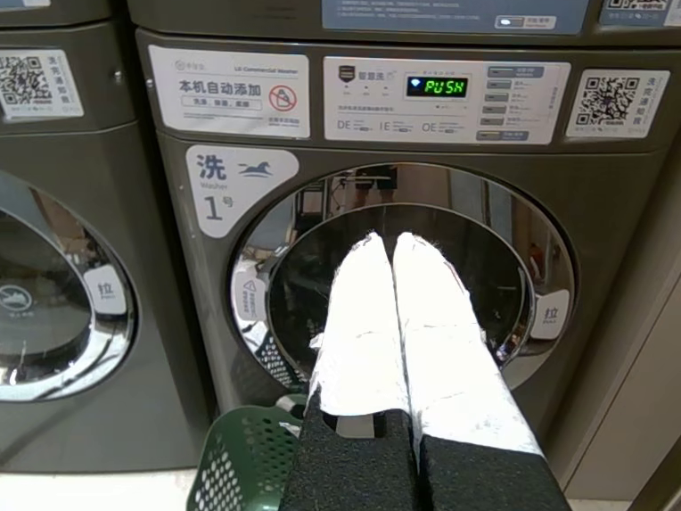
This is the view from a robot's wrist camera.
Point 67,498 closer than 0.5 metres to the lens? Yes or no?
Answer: no
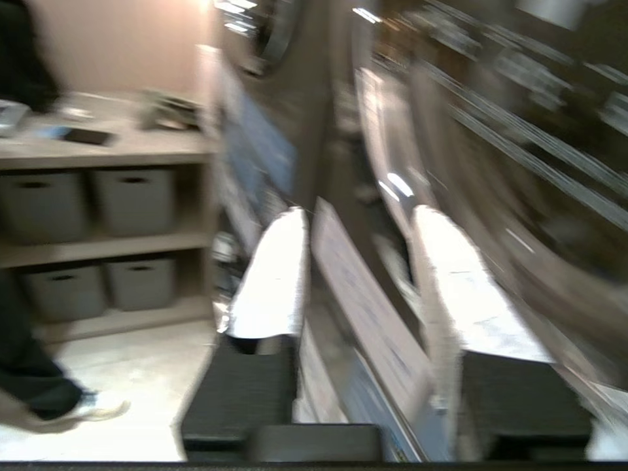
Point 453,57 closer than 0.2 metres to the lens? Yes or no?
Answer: no
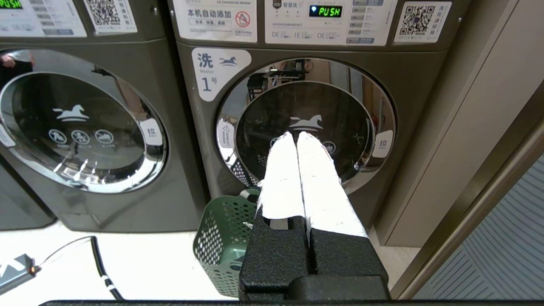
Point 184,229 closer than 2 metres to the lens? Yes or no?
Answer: yes
